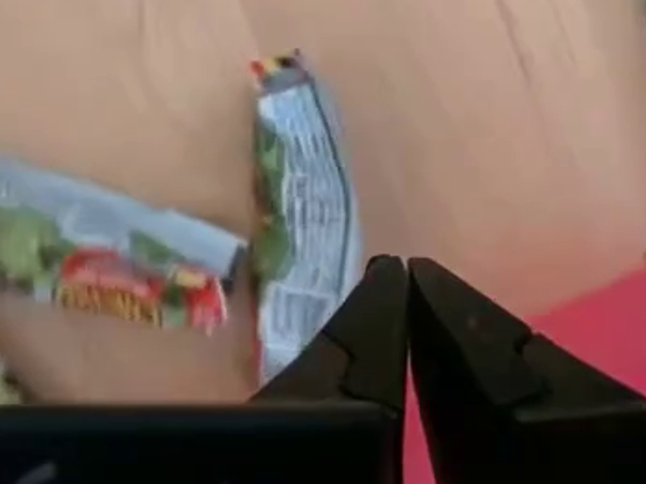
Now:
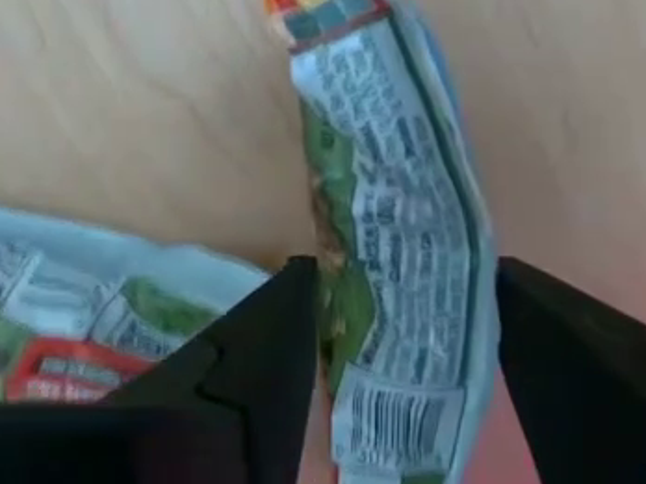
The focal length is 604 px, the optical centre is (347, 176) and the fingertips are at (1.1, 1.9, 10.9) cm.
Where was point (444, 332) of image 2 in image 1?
[329, 259]
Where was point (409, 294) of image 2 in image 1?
[310, 236]
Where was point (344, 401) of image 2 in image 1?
[268, 300]
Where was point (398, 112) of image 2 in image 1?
[312, 130]
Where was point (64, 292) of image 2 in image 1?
[95, 227]
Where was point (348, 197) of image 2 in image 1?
[279, 179]
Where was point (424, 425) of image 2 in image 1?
[314, 314]
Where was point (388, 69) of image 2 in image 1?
[308, 107]
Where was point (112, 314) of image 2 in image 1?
[123, 245]
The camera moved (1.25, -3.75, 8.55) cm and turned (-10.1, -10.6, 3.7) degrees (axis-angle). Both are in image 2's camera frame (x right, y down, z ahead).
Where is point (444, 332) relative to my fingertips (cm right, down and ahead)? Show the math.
In image 1: (329, 259)
Lens distortion: small
With the camera's turn undone = (329, 259) rotated by (10.1, 10.6, -3.7) degrees = (443, 149)
Shift in y = 149 - 332 = -183 px
Pixels from centre = 149 - 176 = -27 px
Depth = (focal length × move down - pixels from centre × move ahead) / shift = (604 × (-3.75) - (-27) × 8.55) / (-183) = (-2265 - (-230.85)) / (-183) = -2034.15 / (-183) = 11.1 cm
Right of the camera = (x - centre x) × depth / focal length = (444 - 347) × 11.1 / 604 = 1.8 cm
Down from the camera = (y - centre y) × depth / focal length = (332 - 176) × 11.1 / 604 = 2.9 cm
From the fingertips = (right, down, depth) - fingertips = (1.8, 2.9, 11.1) - (1.1, 1.9, 10.9) = (0.7, 1.0, 0.2) cm
Between the fingers? maybe
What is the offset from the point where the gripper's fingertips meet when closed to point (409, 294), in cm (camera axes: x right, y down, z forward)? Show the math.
In image 1: (310, 236)
Lens distortion: small
With the camera's turn undone = (310, 236) rotated by (10.1, 10.6, -3.7) degrees = (423, 128)
Shift in y = 128 - 294 = -166 px
Pixels from centre = 128 - 176 = -48 px
Depth = (focal length × move down - pixels from centre × move ahead) / shift = (604 × (-3.75) - (-48) × 8.55) / (-166) = (-2265 - (-410.4)) / (-166) = -1854.6 / (-166) = 11.2 cm
Right of the camera = (x - centre x) × depth / focal length = (409 - 347) × 11.2 / 604 = 1.1 cm
Down from the camera = (y - centre y) × depth / focal length = (294 - 176) × 11.2 / 604 = 2.2 cm
From the fingertips = (right, down, depth) - fingertips = (1.1, 2.2, 11.2) - (1.1, 1.9, 10.9) = (0.0, 0.3, 0.3) cm
Between the fingers? yes
